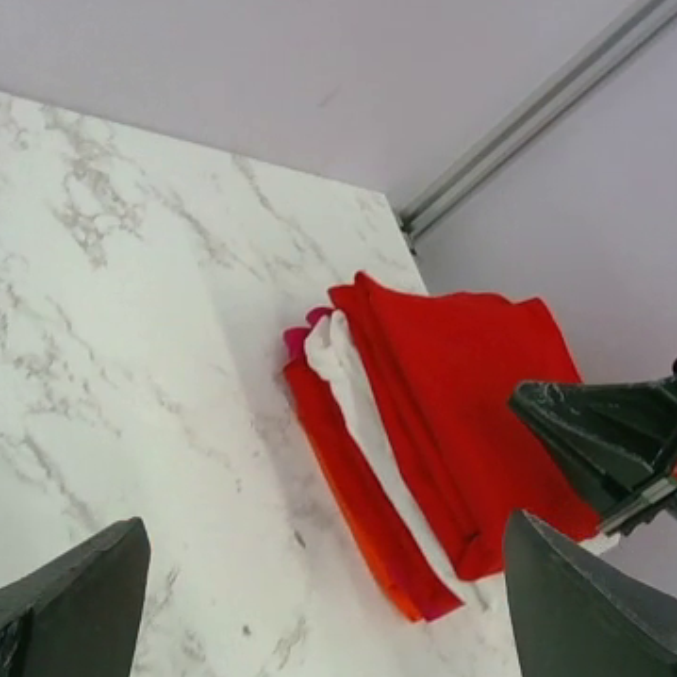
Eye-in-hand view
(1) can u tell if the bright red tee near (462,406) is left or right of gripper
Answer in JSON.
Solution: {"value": "right"}
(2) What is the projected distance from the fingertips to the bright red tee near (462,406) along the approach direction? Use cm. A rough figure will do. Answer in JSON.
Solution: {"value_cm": 25}
